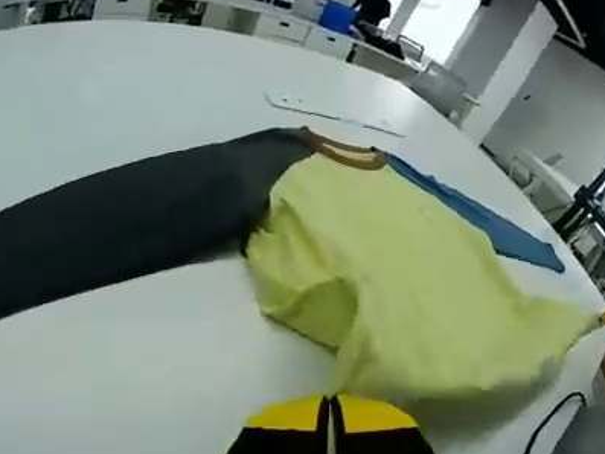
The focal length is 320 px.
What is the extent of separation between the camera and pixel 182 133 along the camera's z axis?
1.116 ft

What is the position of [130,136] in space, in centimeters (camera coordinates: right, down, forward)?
(-18.7, -10.2, 30.4)

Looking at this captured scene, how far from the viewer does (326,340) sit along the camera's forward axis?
0.20m

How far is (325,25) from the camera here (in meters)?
2.26

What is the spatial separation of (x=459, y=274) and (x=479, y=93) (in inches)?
169.27

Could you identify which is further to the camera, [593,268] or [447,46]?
[447,46]

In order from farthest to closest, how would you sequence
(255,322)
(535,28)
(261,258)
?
(535,28), (261,258), (255,322)

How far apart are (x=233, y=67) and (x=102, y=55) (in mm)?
272

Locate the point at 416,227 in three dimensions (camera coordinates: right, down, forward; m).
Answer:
(0.131, -0.001, 0.355)

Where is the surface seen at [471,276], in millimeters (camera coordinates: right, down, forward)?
(189, 52, 322)

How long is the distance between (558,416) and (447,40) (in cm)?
572.0

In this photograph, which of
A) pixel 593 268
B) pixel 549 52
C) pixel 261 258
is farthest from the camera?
pixel 549 52

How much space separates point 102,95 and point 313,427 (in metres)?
0.46

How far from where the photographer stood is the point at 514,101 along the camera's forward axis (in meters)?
4.00

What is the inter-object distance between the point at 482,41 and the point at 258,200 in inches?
187.35

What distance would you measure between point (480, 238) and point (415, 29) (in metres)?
6.05

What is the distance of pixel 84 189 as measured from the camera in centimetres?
22.7

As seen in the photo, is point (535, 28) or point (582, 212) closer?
point (582, 212)

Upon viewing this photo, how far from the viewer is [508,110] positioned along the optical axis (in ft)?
13.48

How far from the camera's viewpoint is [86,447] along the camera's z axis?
0.11 meters

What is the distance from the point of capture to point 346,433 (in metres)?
0.08

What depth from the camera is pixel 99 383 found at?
0.442 feet

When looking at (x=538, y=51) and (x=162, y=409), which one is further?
(x=538, y=51)
